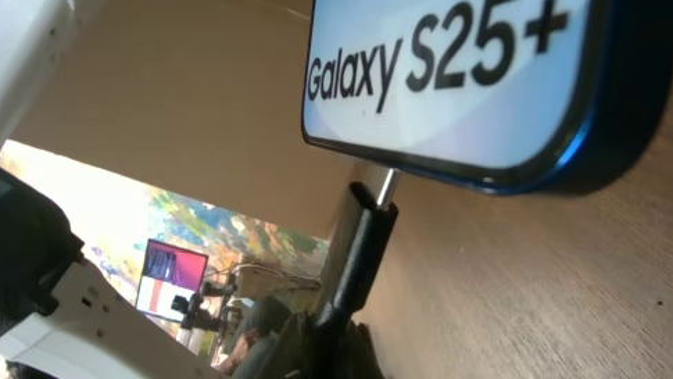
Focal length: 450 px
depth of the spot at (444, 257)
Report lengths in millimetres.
The spot at (444, 257) sits about 454 millimetres away.
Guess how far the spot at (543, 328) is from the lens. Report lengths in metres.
0.306 metres or so.
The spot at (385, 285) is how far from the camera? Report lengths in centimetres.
Roughly 57.4 centimetres.
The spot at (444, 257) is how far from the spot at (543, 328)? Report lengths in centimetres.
roughly 15.3 centimetres
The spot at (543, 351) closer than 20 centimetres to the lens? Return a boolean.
False
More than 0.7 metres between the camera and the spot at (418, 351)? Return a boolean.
False
